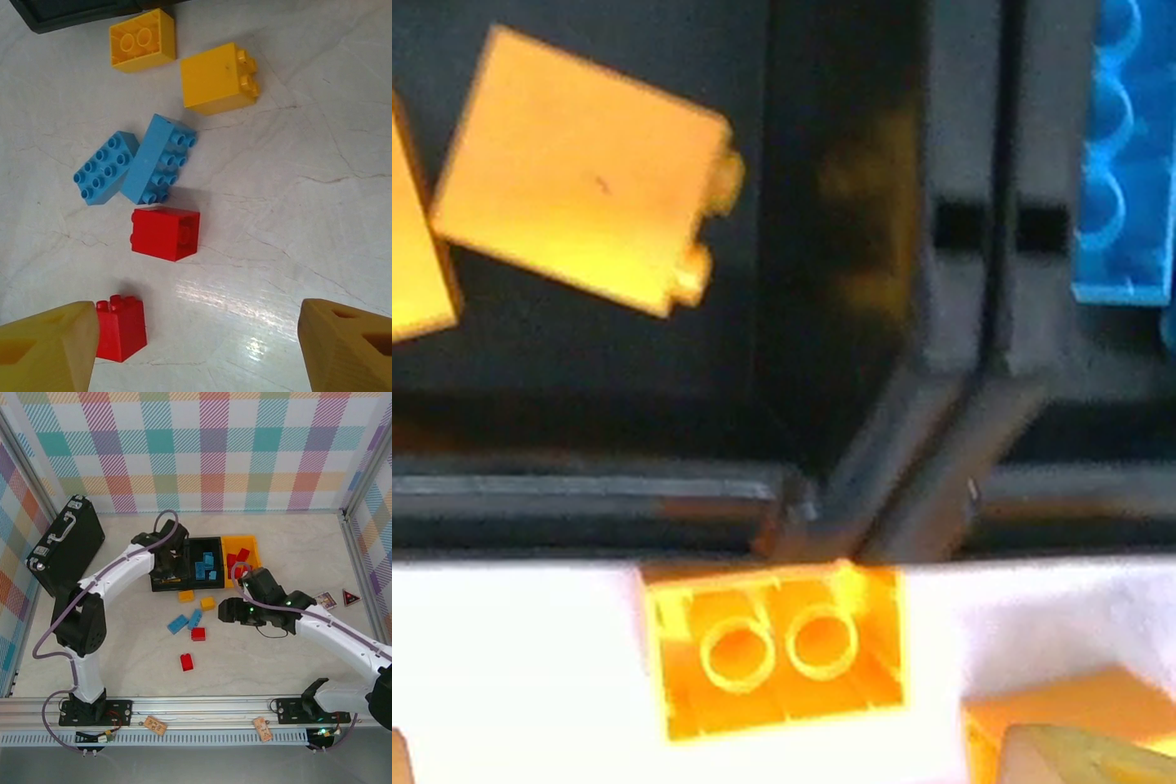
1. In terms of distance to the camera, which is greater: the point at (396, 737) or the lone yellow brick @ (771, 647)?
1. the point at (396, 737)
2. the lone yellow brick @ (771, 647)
2. the lone yellow brick @ (771, 647)
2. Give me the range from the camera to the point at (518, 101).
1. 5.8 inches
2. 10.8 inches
1. 5.8 inches
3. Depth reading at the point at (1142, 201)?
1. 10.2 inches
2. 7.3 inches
2. 7.3 inches
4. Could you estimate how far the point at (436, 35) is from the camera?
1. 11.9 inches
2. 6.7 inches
2. 6.7 inches
